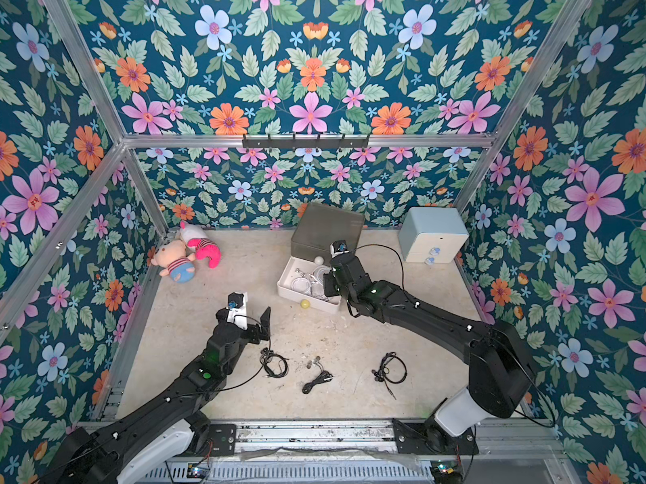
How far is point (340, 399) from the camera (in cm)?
81.8
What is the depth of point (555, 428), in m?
0.76
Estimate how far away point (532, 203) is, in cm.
83.3
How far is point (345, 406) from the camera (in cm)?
80.8
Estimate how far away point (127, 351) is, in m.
0.93
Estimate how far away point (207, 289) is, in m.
1.05
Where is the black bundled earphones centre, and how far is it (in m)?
(324, 375), 0.849 m
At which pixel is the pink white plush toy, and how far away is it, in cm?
(196, 238), 106.2 cm
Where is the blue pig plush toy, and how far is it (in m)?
(171, 254), 1.052 m
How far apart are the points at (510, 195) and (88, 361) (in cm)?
134.2
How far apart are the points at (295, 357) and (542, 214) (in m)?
0.80
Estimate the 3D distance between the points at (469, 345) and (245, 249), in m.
0.85
